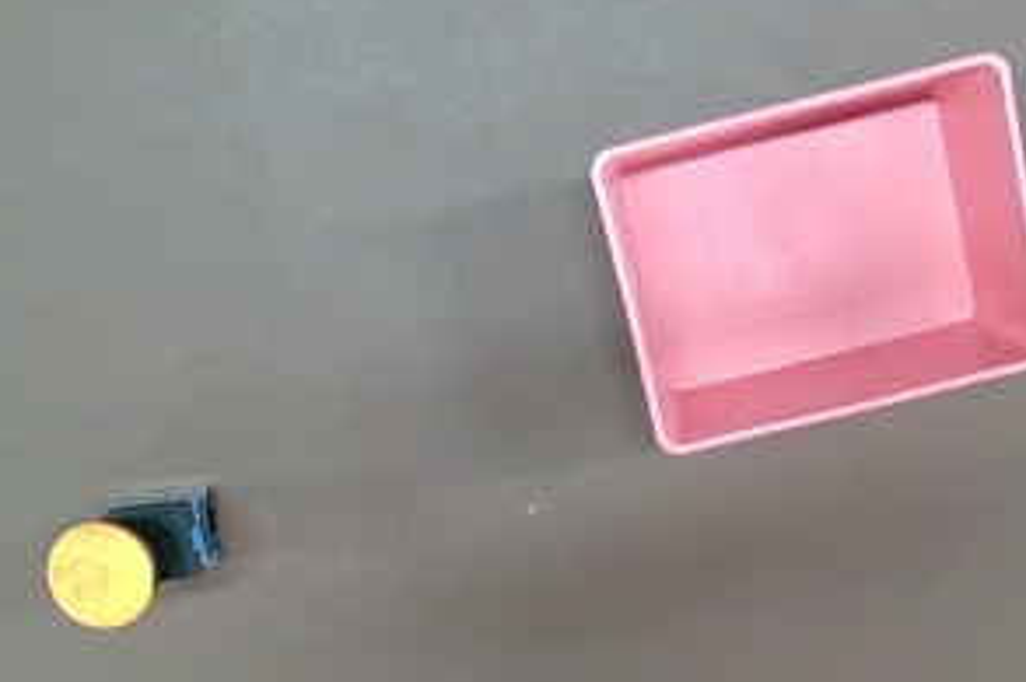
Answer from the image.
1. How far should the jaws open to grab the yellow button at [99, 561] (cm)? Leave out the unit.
4.0
